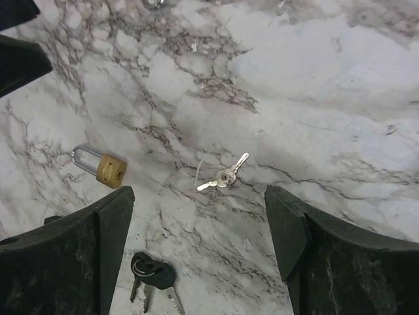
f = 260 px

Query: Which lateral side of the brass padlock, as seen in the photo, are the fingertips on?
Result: right
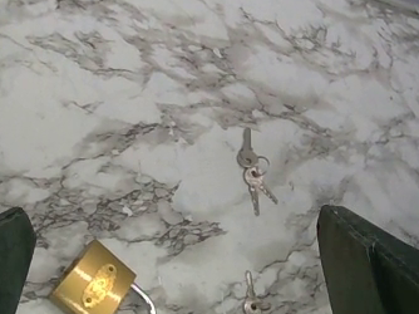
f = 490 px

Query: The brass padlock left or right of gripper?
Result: left
